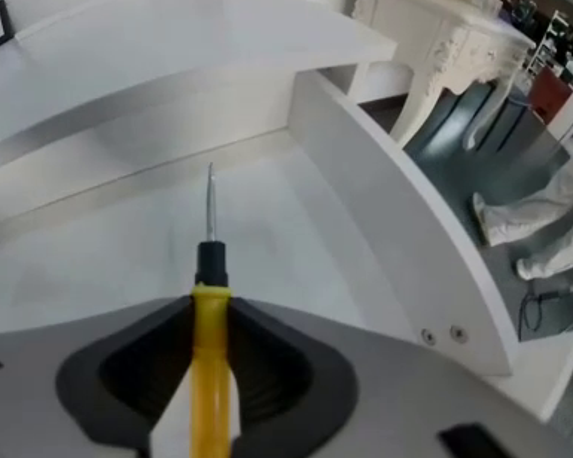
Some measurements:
- What's the length of the vector from the screwdriver at pixel x=210, y=360 to pixel x=353, y=86 (cm)? No need to be exact.
- 23 centimeters
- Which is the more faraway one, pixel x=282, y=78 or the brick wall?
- not in frame
